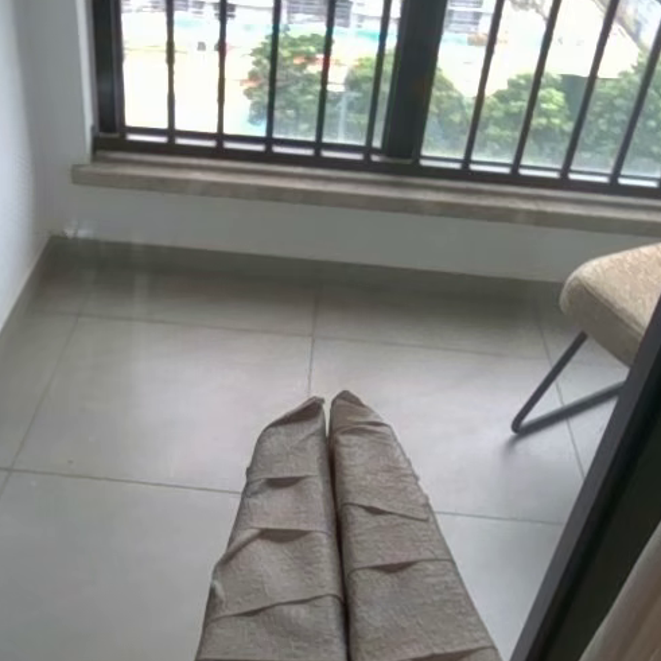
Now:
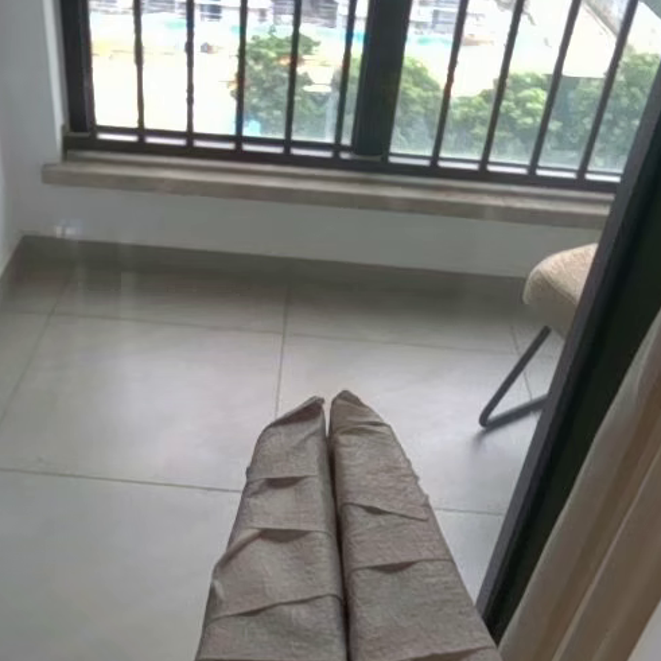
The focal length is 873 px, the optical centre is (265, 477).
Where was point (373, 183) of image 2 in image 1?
[404, 186]
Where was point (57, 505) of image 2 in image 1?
[88, 508]
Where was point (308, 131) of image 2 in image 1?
[335, 133]
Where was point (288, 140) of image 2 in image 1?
[319, 142]
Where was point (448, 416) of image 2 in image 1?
[481, 422]
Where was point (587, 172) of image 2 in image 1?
[620, 177]
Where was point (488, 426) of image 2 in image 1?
[520, 432]
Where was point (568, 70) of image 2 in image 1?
[602, 74]
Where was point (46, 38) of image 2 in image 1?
[78, 39]
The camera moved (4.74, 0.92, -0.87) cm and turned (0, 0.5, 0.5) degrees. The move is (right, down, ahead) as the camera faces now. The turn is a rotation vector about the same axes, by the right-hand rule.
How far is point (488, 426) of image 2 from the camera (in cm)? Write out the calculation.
Same point in image 1: (520, 432)
Lens distortion: small
Corrected for the turn = (520, 432) rotated by (0, -0.5, -0.5) degrees = (511, 430)
Shift in x = 511 − 488 = 23 px
Pixels from centre = 511 − 265 = 246 px
Depth = (focal length × move right − pixels from centre × move ahead) ÷ shift = (873 × 4.74 − 246 × (-0.87)) ÷ 23 = (4138.02 − (-214.02)) ÷ 23 = 4352.04 ÷ 23 = 189.2 cm
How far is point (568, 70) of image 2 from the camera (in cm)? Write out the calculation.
Same point in image 1: (602, 74)
Lens distortion: small
Corrected for the turn = (602, 74) rotated by (0, -0.5, -0.5) degrees = (590, 72)
Shift in x = 590 − 568 = 22 px
Pixels from centre = 590 − 265 = 325 px
Depth = (focal length × move right − pixels from centre × move ahead) ÷ shift = (873 × 4.74 − 325 × (-0.87)) ÷ 22 = (4138.02 − (-282.75)) ÷ 22 = 4420.77 ÷ 22 = 200.9 cm
